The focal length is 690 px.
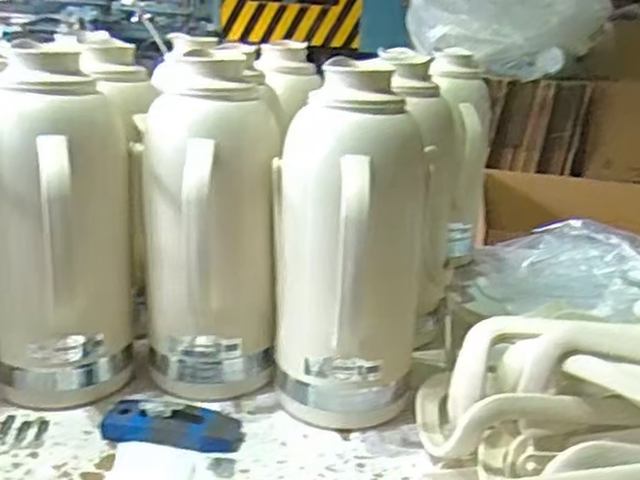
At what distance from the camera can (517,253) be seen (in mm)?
1236

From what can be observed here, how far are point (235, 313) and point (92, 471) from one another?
0.209m

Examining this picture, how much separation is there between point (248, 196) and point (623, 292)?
0.630 m

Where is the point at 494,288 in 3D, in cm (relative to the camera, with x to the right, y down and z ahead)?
(28.1, 7.8, 109.4)

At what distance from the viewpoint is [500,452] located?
64.1 cm

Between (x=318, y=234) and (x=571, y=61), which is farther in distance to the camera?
(x=571, y=61)

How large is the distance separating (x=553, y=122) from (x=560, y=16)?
33.3cm

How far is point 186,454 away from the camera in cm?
68.3

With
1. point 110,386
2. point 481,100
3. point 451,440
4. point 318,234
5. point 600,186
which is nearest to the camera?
point 451,440

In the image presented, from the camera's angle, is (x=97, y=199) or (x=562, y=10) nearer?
(x=97, y=199)

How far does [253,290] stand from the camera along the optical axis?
2.512 feet

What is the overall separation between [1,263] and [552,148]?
1.902m

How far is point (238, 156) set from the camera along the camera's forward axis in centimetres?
71.9

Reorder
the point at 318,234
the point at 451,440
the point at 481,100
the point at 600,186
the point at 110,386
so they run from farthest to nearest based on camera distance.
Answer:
the point at 600,186, the point at 481,100, the point at 110,386, the point at 318,234, the point at 451,440

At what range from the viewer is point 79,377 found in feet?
2.539

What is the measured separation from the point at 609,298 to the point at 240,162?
0.632 meters

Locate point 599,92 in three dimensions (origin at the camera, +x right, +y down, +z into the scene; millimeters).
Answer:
(908, -480, 2187)

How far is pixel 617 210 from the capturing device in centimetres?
204.8

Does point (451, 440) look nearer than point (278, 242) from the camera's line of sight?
Yes

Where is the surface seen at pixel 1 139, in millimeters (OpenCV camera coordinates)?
(-308, -97, 679)

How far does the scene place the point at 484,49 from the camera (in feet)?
6.970

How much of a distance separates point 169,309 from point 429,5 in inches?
73.38

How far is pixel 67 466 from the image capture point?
0.667 metres
